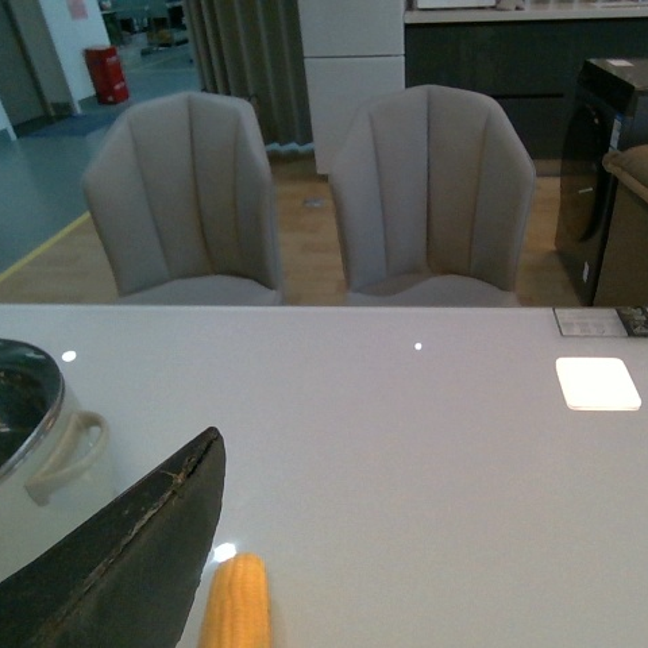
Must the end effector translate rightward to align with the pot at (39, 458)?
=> no
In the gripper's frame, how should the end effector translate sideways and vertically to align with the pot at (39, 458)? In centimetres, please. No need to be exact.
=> left: 27 centimetres, down: 20 centimetres
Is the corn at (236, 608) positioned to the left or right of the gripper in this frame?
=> left
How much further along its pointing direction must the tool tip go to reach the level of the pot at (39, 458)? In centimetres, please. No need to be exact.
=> 21 centimetres
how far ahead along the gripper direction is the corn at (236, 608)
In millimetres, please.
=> 148 millimetres
